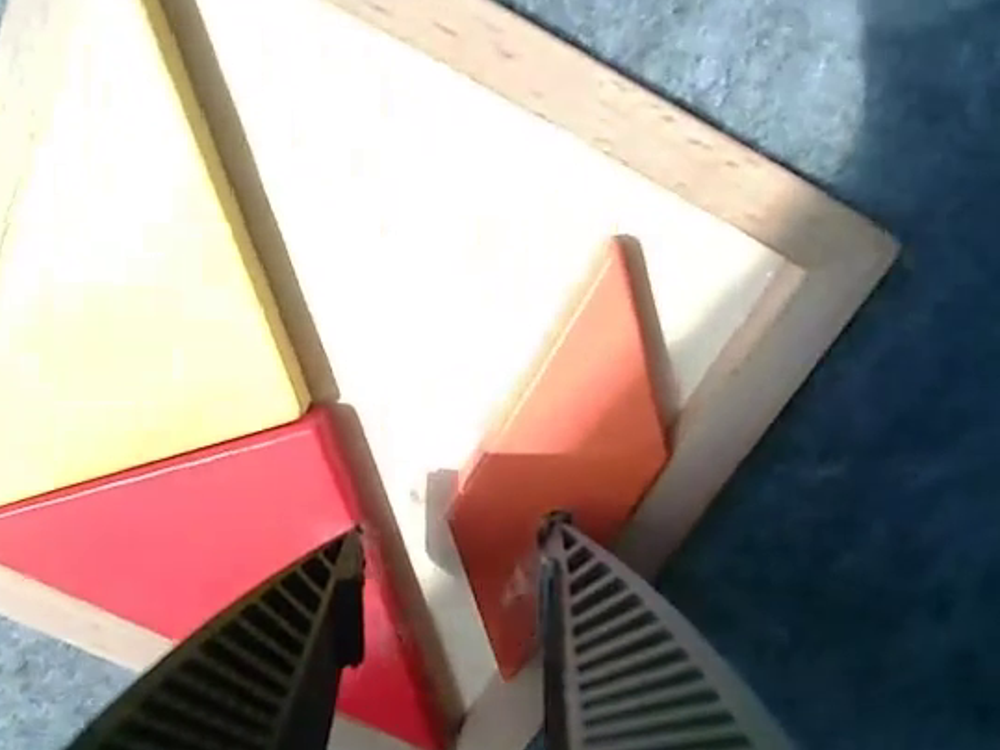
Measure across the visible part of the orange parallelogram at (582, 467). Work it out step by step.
Actual size ≈ 2.5 cm
Opposite edges: (504, 415), (637, 504)
Apparent size = √((637 - 504)² + (504 - 415)²) = 160 px
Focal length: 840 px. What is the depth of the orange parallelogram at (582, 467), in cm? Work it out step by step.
Distance = focal length × actual size / apparent size = 840 × 2.5 / 160 = 13.1 cm
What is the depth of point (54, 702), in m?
0.162
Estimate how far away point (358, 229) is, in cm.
12.4
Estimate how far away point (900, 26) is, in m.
0.113
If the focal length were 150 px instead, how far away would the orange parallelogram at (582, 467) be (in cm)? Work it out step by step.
Distance = focal length × actual size / apparent size = 150 × 2.5 / 160 = 2.3 cm
